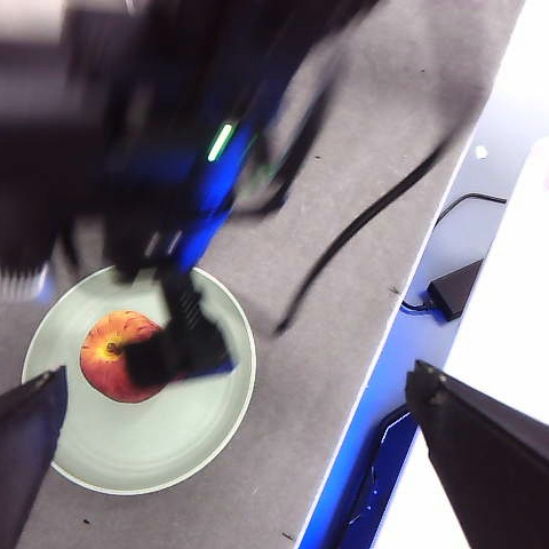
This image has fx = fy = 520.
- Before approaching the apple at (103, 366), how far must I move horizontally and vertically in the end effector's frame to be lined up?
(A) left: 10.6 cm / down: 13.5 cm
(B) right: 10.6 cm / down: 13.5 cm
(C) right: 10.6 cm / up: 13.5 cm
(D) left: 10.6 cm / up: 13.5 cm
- A
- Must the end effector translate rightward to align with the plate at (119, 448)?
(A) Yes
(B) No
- B
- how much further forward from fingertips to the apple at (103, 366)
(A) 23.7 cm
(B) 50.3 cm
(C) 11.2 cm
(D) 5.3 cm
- A
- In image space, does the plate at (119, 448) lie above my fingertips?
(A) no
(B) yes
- A
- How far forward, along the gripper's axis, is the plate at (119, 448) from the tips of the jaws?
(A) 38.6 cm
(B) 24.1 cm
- B
